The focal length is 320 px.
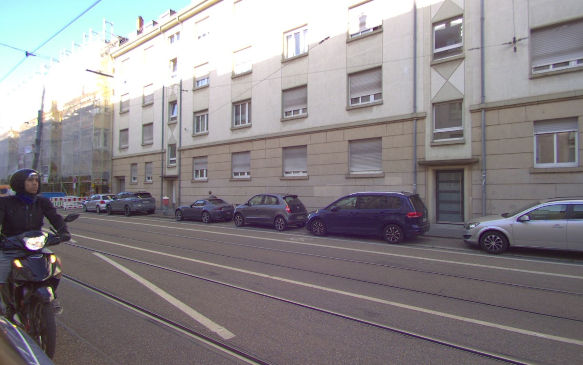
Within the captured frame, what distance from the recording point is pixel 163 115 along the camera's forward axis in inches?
1006

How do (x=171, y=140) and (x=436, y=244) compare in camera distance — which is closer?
(x=436, y=244)

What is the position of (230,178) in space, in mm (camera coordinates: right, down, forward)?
(-4004, -237, 20687)

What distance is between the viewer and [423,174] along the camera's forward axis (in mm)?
13701

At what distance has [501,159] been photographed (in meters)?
12.1

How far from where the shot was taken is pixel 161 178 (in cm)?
2500

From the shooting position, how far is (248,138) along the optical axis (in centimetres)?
1967

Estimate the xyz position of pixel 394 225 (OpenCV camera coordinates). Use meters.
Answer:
(3.28, 1.34, 10.38)

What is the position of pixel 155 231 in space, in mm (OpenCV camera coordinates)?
(-5433, 1882, 12587)

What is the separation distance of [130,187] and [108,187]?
488 centimetres

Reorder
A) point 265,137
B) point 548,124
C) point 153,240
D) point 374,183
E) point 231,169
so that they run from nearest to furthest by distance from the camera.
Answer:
point 153,240
point 548,124
point 374,183
point 265,137
point 231,169

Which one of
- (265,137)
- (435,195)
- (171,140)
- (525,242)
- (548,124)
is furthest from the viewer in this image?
(171,140)

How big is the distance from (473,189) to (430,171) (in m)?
1.70

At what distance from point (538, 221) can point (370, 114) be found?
27.4 feet

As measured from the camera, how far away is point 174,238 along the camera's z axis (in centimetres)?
1044

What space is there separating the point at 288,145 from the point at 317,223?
6.98 m

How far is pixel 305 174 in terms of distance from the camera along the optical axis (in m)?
17.5

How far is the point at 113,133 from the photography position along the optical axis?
101ft

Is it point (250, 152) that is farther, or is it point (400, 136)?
point (250, 152)

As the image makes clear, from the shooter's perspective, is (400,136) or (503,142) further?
(400,136)

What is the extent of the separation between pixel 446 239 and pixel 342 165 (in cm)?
610

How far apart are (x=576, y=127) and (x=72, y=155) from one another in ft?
124

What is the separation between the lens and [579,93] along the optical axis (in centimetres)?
1083
